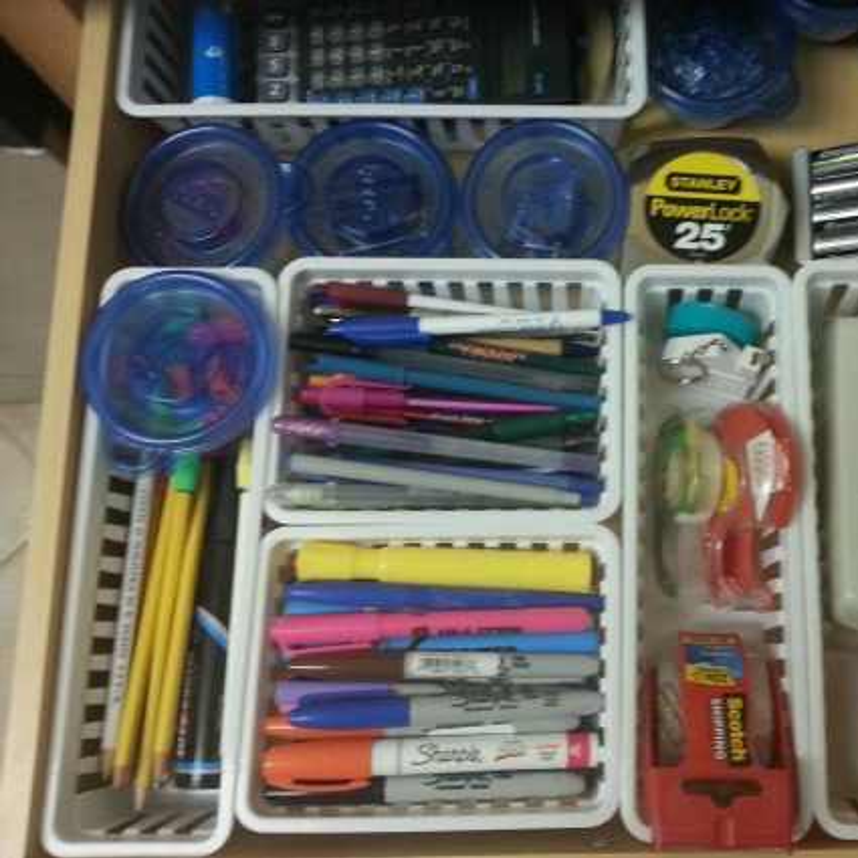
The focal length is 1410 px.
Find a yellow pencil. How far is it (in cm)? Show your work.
Location: (180, 632)
Endpoints: (156, 778), (208, 463)
Size in pixels = √((208 − 156)² + (778 − 463)²) = 319 px
Real size ≈ 13.6 cm
Distance = focal length × real size ÷ size in pixels = 1410 × 13.6 ÷ 319 = 60.1 cm
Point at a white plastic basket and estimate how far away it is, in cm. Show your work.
Location: (91, 661)
Endpoints: (116, 854), (152, 269)
Size in pixels = √((152 − 116)² + (854 − 269)²) = 586 px
Real size ≈ 24.6 cm
Distance = focal length × real size ÷ size in pixels = 1410 × 24.6 ÷ 586 = 59.2 cm
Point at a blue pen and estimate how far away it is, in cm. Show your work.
Location: (424, 598)
Endpoints: (283, 594), (602, 602)
Size in pixels = √((602 − 283)² + (602 − 594)²) = 319 px
Real size ≈ 13.6 cm
Distance = focal length × real size ÷ size in pixels = 1410 × 13.6 ÷ 319 = 60.1 cm
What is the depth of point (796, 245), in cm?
66.7
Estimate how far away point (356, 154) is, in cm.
66.0
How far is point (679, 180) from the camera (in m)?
0.655
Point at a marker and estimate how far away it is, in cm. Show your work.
Location: (422, 758)
Endpoints: (265, 766), (600, 749)
Size in pixels = √((600 − 265)² + (766 − 749)²) = 335 px
Real size ≈ 13.9 cm
Distance = focal length × real size ÷ size in pixels = 1410 × 13.9 ÷ 335 = 58.5 cm
